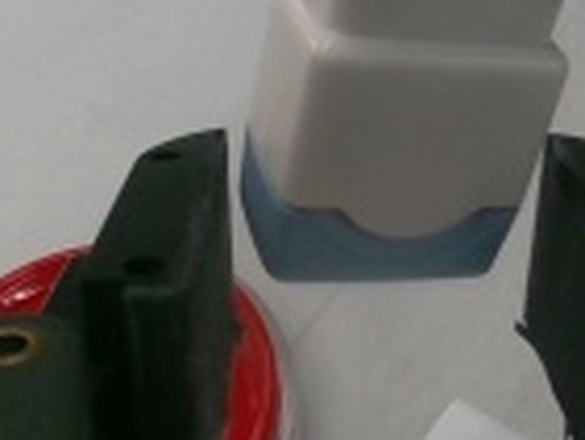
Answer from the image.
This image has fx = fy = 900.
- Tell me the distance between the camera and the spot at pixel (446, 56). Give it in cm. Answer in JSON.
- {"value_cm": 9.1}
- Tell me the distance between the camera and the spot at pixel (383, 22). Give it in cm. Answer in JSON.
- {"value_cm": 9.0}
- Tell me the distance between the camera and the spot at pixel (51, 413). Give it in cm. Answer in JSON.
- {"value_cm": 7.0}
